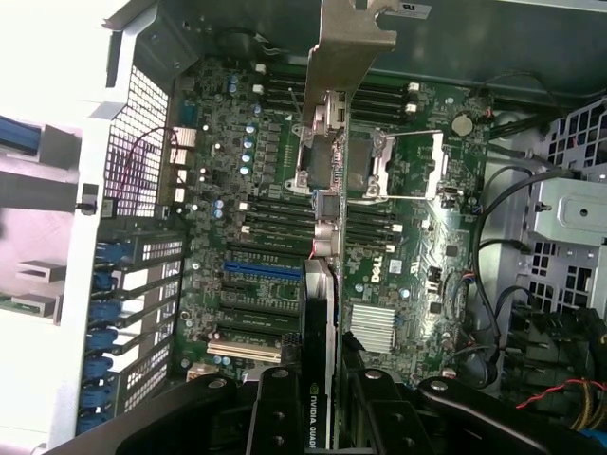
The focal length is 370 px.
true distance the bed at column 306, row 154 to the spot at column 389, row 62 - Not in view.
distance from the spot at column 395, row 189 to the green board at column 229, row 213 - 16.9 centimeters.
